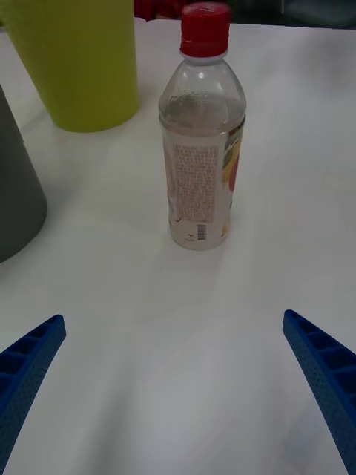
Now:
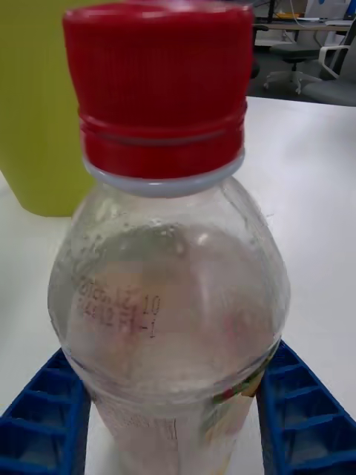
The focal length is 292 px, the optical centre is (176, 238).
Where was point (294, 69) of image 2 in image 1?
out of view
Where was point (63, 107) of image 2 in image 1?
[95, 42]
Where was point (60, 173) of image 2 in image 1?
[92, 94]
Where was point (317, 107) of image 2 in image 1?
[288, 29]
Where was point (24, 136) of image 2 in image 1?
[67, 65]
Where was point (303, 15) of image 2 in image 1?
out of view
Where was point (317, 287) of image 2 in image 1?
[272, 158]
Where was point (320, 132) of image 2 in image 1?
[287, 53]
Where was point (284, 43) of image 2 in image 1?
out of view
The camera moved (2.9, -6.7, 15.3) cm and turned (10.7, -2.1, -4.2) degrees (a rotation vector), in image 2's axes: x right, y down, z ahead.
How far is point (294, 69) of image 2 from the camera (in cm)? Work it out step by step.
In image 1: out of view, so can't triangulate
Depth by eye ~ 329.9 cm
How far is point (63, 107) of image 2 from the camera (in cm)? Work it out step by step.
In image 1: (95, 42)
Lens distortion: small
Corrected for the turn = (95, 42) rotated by (-10.7, 2.1, 4.2) degrees = (125, 110)
Disparity in x = 125 - 63 = 62 px
Pixels from centre = 125 - 176 = -51 px
Depth = (focal length * move right - pixels from centre * move ahead) / disparity = (292 * 2.9 - (-51) * 15.3) / 62 = (846.8 - (-780.3)) / 62 = 1627.1 / 62 = 26.2 cm
